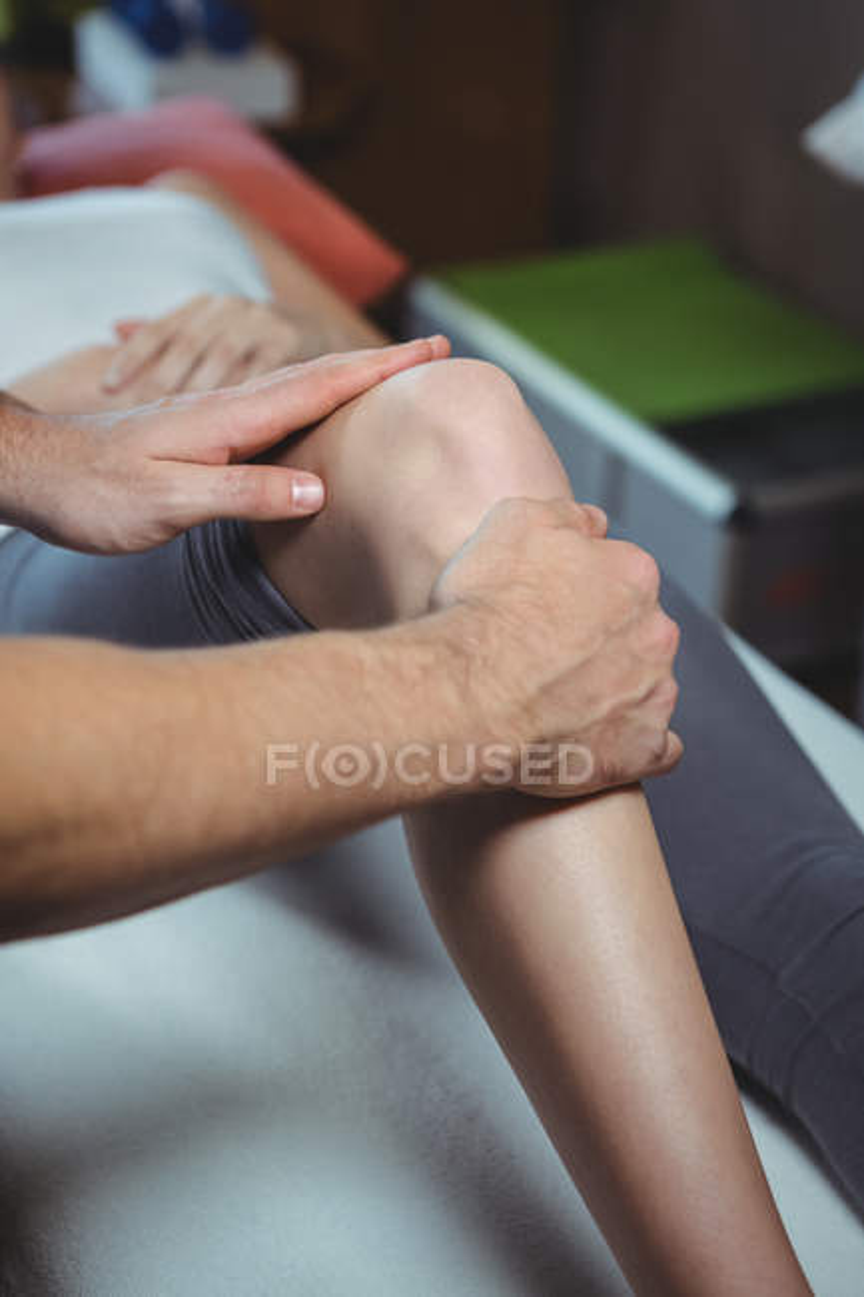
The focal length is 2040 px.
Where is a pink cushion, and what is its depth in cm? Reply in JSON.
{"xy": [230, 170], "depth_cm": 184.7}
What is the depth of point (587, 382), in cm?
186.3
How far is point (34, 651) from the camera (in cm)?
75.6
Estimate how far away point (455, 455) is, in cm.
94.1
